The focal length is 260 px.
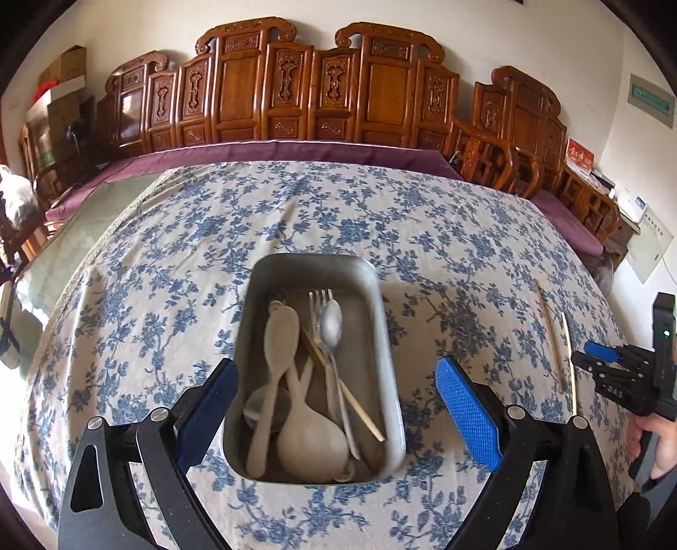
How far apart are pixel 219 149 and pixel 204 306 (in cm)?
98.7

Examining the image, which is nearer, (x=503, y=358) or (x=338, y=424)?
(x=338, y=424)

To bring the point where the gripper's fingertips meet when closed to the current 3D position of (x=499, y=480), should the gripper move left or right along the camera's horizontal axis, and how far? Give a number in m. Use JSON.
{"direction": "right", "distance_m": 0.040}

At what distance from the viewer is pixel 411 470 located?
17.5cm

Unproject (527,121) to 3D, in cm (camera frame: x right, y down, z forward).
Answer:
(103.5, -91.1, 91.7)

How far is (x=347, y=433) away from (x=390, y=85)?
1.29 meters

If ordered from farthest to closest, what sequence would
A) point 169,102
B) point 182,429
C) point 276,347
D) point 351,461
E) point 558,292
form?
1. point 169,102
2. point 558,292
3. point 276,347
4. point 351,461
5. point 182,429

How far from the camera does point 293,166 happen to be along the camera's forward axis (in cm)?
54.7

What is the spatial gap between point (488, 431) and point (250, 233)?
0.37 meters

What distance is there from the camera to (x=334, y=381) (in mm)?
215

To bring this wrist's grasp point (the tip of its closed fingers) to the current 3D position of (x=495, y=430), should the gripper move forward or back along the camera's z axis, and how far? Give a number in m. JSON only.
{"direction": "back", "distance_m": 0.068}

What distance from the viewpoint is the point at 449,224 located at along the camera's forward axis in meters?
0.43

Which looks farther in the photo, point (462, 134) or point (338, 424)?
point (462, 134)

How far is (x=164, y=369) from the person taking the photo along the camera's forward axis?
213mm

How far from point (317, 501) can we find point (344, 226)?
0.36 m

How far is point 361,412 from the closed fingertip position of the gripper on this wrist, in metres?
0.09

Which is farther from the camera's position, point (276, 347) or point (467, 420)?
point (276, 347)

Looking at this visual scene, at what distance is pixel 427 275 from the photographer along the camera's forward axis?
33.6 centimetres

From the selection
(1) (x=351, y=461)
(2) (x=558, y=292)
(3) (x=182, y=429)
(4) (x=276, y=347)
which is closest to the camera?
(3) (x=182, y=429)

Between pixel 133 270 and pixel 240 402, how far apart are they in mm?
270

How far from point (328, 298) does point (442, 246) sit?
232mm

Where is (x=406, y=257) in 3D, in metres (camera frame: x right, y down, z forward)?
(0.096, -0.043, 0.357)

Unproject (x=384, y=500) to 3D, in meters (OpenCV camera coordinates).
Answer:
(0.038, 0.172, 0.157)

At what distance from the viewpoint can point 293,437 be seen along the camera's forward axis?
16.9 cm

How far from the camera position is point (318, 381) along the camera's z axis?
0.741 feet

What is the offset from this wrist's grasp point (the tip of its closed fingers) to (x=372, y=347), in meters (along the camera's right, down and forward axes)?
(0.035, 0.025, 0.125)

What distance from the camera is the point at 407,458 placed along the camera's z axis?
7.19 inches
